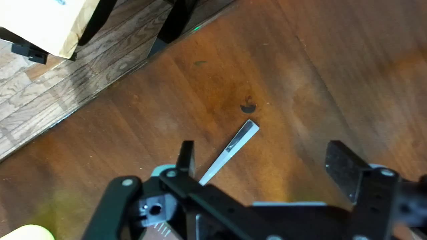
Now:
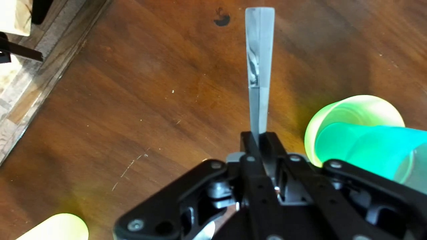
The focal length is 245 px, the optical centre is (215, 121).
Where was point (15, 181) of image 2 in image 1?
[6, 181]
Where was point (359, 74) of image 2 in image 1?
hidden
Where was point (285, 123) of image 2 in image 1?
hidden
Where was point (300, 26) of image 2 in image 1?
[317, 137]
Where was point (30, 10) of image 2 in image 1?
[78, 38]
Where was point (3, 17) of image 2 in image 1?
[52, 41]
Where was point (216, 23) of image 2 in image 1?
[241, 108]
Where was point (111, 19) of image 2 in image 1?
[148, 72]
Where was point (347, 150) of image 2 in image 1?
out of view
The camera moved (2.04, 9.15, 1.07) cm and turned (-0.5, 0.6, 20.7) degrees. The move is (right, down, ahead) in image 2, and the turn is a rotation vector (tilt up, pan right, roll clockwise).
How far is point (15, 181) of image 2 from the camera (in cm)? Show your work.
In image 1: (6, 181)
Lens distortion: small
Without the rotation = (6, 181) rotated by (0.5, -0.6, -20.7) degrees = (37, 250)
Disparity in y = 250 - 181 = 69 px
Pixels from centre = 250 - 121 = 129 px
Depth = (focal length * move down - pixels from centre * move ahead) / disparity = (245 * 9.15 - 129 * 1.07) / 69 = (2241.75 - 138.03) / 69 = 2103.72 / 69 = 30.5 cm
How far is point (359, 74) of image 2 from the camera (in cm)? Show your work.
In image 1: hidden, so can't triangulate
Estimated depth: about 33.1 cm
